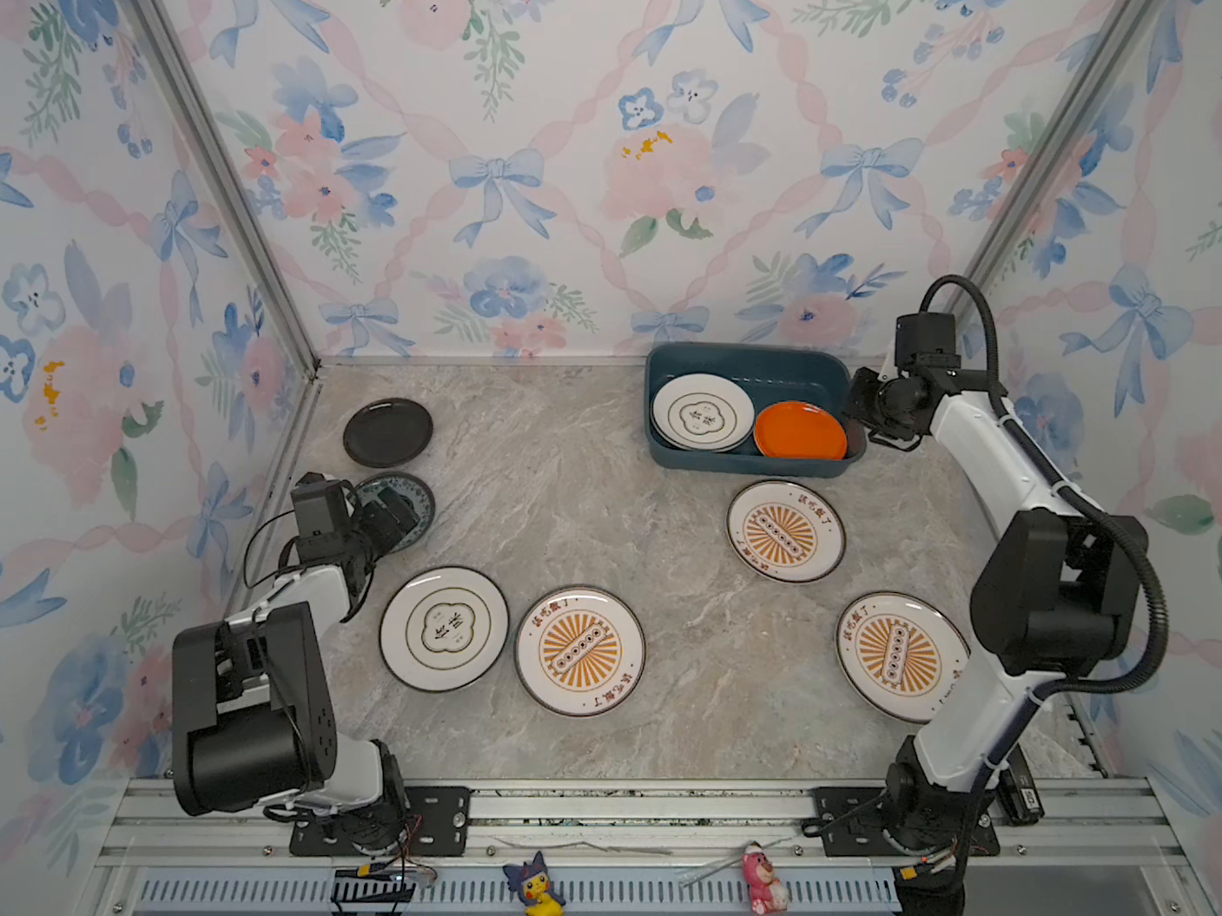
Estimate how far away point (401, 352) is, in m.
1.257
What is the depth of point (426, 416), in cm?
111.9
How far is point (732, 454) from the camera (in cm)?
108.1
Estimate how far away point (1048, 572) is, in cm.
49.8
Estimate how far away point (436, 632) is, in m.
0.894
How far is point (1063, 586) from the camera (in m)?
0.522
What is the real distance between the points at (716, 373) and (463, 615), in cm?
60.9
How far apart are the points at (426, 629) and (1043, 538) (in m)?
0.723
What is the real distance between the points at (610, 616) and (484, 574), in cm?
19.3
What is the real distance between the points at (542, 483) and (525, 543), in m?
0.113
